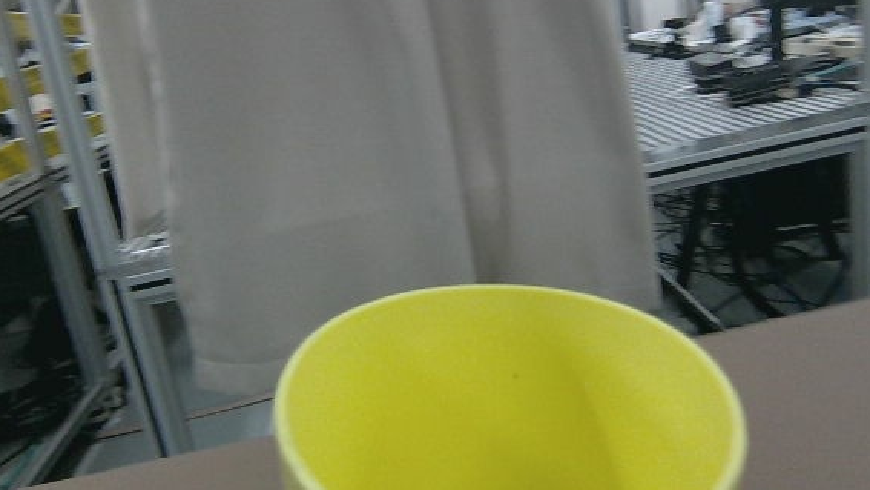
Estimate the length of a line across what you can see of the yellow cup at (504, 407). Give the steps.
True size ~ 7.3 cm
Endpoints: (275, 407), (740, 407)
Apparent size = 740 - 275 = 465 px
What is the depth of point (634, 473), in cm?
13.3
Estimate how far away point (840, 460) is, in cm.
35.2
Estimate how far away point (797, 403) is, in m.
0.400
